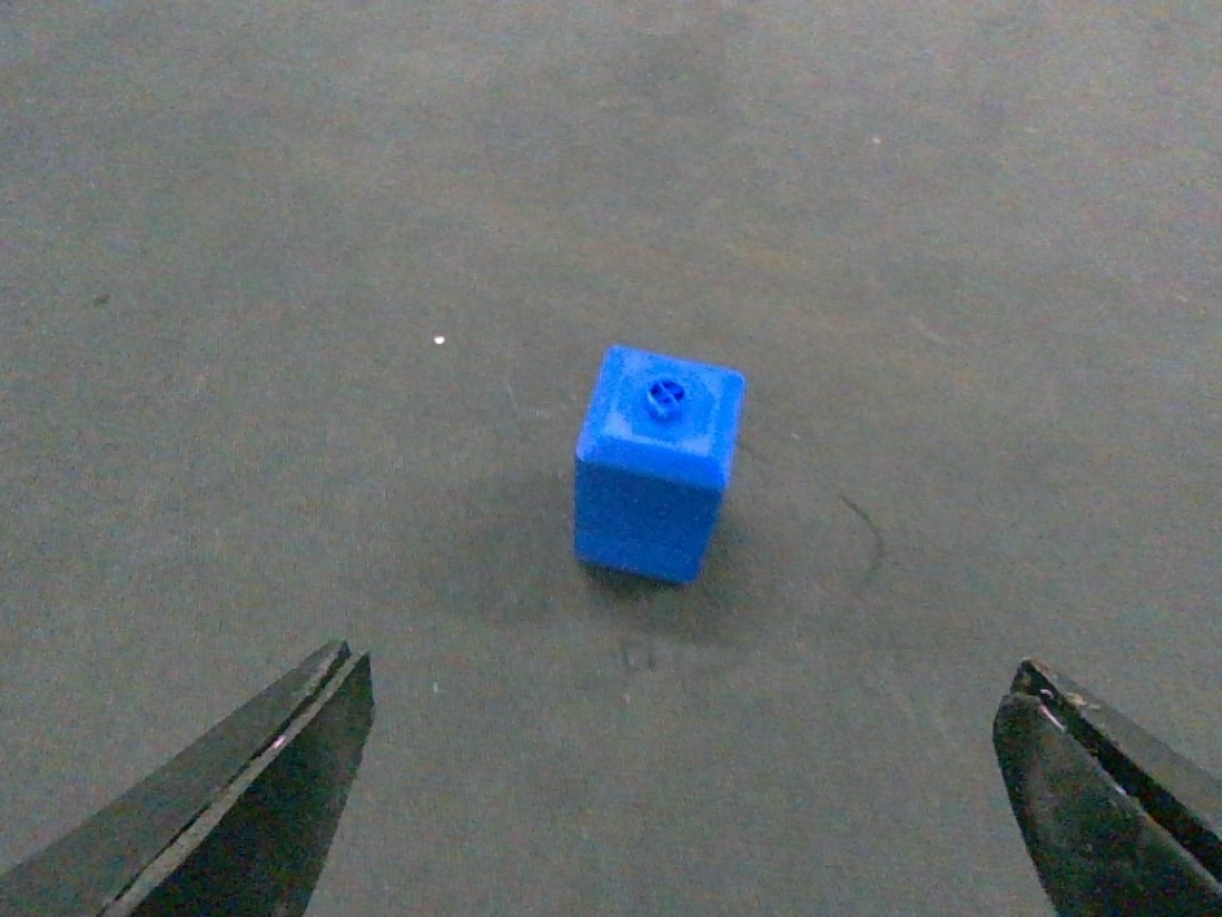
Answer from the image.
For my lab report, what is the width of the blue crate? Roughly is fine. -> 4 centimetres.
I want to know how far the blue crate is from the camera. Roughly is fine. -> 22 centimetres.
